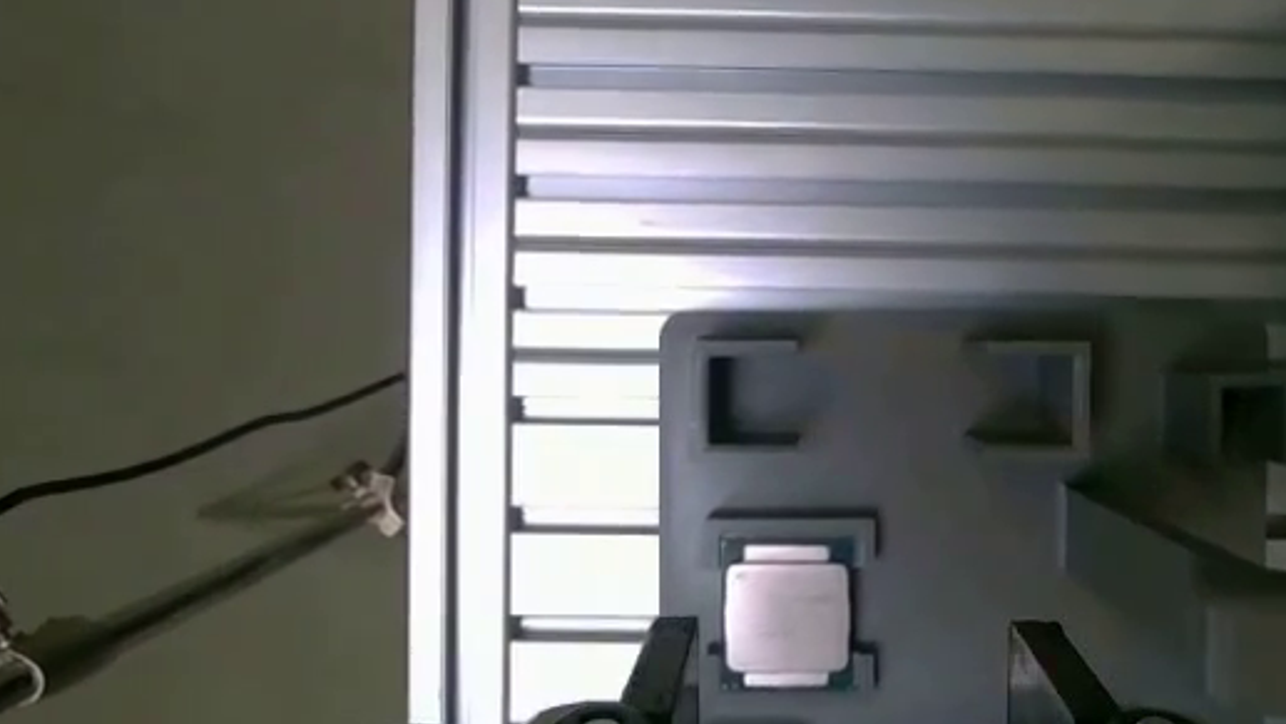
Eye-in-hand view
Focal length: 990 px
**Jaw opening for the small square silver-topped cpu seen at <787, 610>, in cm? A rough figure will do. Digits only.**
4

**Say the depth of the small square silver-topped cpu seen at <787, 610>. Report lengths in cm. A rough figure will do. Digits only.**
34

